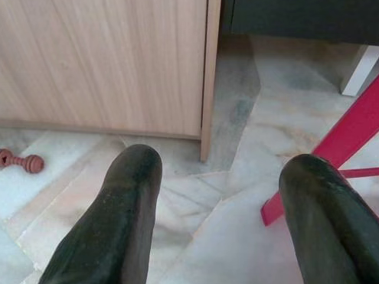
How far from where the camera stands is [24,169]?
689 mm

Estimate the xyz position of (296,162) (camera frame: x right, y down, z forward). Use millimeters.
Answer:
(34, 6, 98)

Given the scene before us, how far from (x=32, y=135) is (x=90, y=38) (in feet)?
1.26

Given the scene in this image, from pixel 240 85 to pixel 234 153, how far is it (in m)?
0.24

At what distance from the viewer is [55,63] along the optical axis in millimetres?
521

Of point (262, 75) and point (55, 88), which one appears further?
point (262, 75)

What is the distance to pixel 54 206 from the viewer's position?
2.124 ft

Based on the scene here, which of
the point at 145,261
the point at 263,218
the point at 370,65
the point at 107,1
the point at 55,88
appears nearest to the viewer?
the point at 145,261

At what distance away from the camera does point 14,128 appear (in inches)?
29.94

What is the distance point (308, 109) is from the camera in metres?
0.82

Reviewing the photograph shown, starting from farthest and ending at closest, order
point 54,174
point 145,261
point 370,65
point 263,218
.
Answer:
point 370,65 → point 54,174 → point 263,218 → point 145,261

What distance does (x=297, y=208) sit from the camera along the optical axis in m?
0.09

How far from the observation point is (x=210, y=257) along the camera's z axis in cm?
58.5

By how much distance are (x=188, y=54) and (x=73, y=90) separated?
0.23 meters

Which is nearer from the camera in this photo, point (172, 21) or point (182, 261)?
point (172, 21)

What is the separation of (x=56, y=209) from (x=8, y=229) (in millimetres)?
94

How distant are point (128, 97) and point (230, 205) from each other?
0.30 metres

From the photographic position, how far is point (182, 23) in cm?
43.5

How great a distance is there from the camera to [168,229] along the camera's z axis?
0.62 metres

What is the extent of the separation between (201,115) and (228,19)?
190 mm

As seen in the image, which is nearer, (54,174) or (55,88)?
(55,88)

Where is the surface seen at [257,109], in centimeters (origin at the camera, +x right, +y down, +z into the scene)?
(17.7, -8.6, 82.1)

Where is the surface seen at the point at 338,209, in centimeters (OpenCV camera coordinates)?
(3.3, 1.5, 6.8)
